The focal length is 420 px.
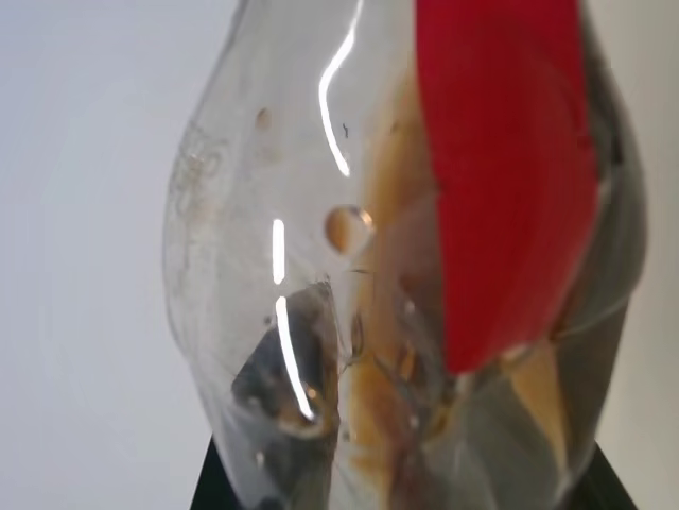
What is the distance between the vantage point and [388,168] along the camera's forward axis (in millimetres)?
190

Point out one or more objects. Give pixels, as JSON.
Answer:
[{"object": "red label", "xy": [504, 180]}, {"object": "clear bottle wall", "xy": [319, 265]}]
